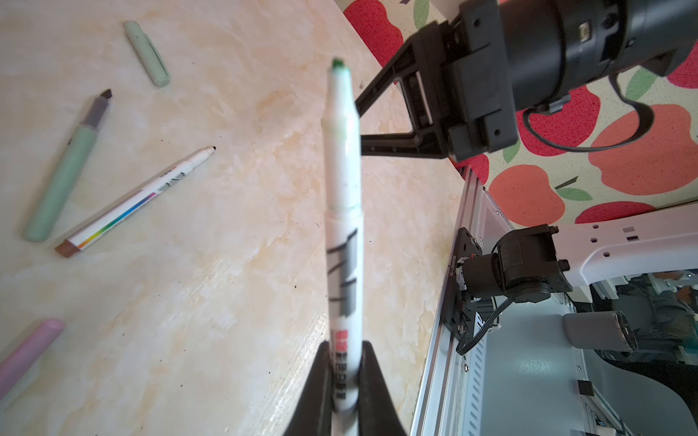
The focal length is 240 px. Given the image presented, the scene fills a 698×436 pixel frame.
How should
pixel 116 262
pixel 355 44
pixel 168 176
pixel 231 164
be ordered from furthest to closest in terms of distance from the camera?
pixel 355 44 → pixel 231 164 → pixel 168 176 → pixel 116 262

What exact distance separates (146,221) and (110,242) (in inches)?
1.00

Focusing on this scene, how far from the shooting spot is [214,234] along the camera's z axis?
220 millimetres

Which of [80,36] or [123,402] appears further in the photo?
[80,36]

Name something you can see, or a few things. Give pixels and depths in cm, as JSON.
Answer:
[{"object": "white pen", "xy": [342, 226], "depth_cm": 6.1}]

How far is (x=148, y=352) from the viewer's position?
170mm

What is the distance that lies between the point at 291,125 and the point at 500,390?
19.68 inches

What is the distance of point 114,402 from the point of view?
154mm

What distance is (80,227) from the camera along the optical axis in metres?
0.171

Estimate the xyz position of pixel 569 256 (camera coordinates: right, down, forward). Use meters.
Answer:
(0.280, 0.051, 0.303)

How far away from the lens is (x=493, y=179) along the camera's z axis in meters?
0.622

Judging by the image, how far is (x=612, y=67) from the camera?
0.415 feet

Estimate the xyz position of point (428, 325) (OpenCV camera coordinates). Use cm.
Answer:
(12.1, 14.9, 34.8)

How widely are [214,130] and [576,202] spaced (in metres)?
0.747

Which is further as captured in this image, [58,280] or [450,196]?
[450,196]

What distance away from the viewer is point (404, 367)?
29.8 centimetres

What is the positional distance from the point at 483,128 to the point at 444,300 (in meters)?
0.325

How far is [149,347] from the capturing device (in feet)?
0.563
